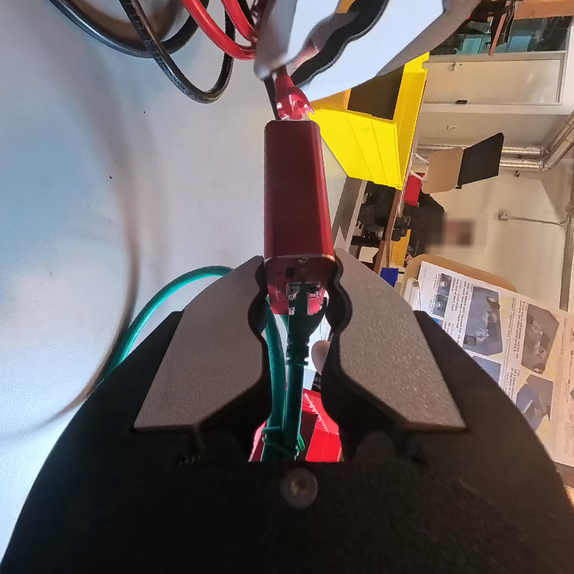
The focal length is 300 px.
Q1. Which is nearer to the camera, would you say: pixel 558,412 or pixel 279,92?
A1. Pixel 279,92

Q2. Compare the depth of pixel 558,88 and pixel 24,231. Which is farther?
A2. Pixel 558,88

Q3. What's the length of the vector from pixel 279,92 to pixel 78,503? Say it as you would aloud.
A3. One hundred sixty millimetres

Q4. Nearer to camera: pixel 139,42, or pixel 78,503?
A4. Pixel 78,503

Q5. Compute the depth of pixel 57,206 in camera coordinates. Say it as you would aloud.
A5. One hundred twenty-nine millimetres

